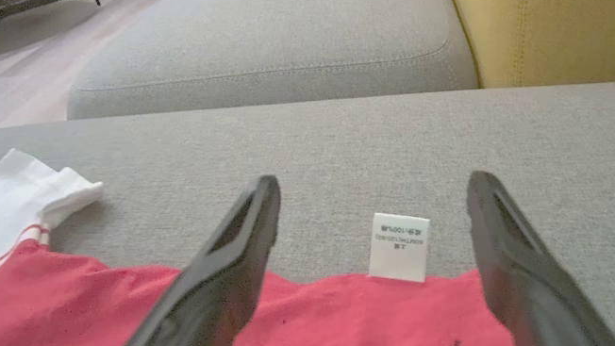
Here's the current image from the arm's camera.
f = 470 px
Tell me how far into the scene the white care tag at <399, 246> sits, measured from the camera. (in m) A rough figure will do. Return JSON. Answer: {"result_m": 0.21}
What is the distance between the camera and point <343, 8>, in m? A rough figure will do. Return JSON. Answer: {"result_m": 0.64}
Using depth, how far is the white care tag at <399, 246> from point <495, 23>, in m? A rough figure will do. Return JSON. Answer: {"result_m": 0.40}
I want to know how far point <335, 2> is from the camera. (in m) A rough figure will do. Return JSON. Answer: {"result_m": 0.66}
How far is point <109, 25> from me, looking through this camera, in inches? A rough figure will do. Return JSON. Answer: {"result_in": 84}
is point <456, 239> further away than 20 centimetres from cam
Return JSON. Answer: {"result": true}
